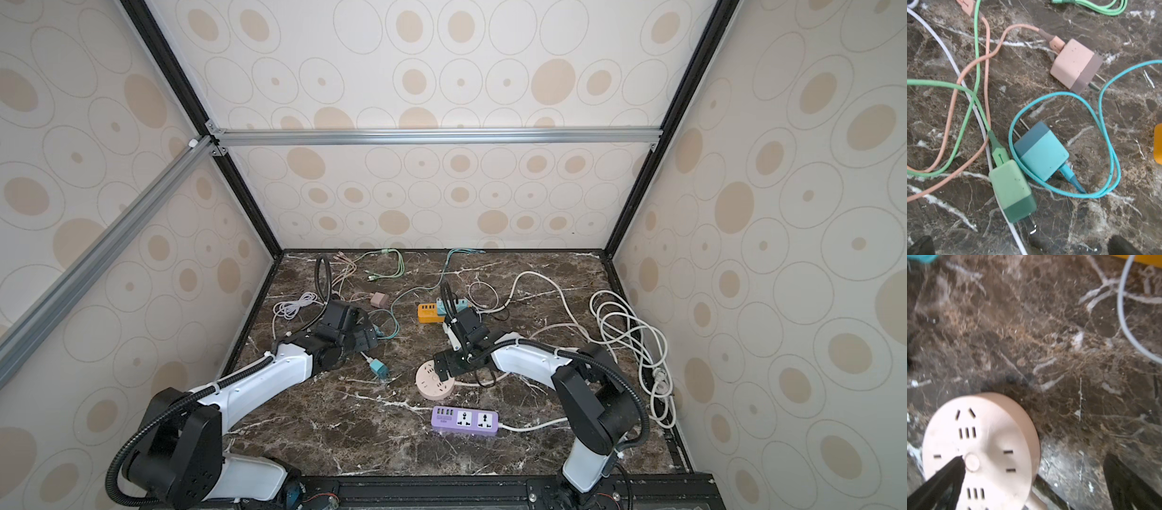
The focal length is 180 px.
To be level with the green charger at x=1012, y=189, the gripper must still advance 54 mm.
Compared with the fingertips, the green charger at x=1012, y=189 sits off to the side by 5 mm to the left.
